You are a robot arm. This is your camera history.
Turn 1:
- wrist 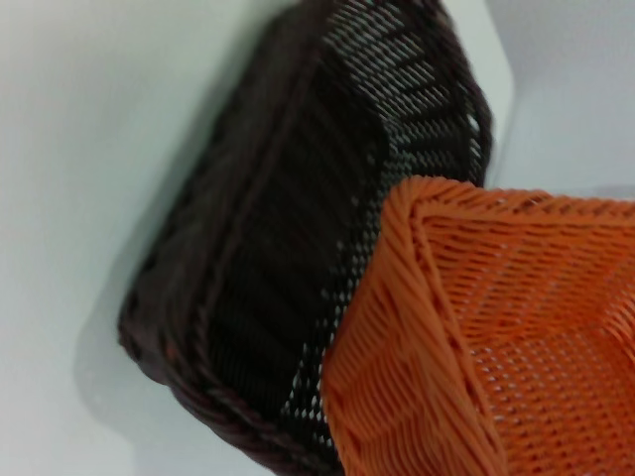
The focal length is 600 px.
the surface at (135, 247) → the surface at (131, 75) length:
9.1 centimeters.
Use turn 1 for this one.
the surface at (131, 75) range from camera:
32.1 centimeters.
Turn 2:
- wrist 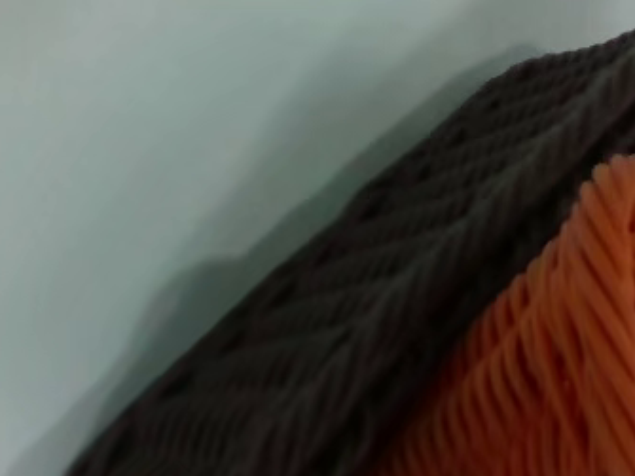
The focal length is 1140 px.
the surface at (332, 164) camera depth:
34.7 centimeters.
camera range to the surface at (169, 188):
29.9 centimeters.
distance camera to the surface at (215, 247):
31.5 centimeters.
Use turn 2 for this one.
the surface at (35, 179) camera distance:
26.7 centimeters.
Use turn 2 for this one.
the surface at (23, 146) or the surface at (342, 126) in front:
The surface at (23, 146).
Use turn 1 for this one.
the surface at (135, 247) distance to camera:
32.5 centimeters.
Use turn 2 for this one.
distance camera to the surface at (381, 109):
36.2 centimeters.
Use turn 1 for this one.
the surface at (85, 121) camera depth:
30.0 centimeters.
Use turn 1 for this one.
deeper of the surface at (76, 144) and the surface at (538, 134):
The surface at (538, 134).
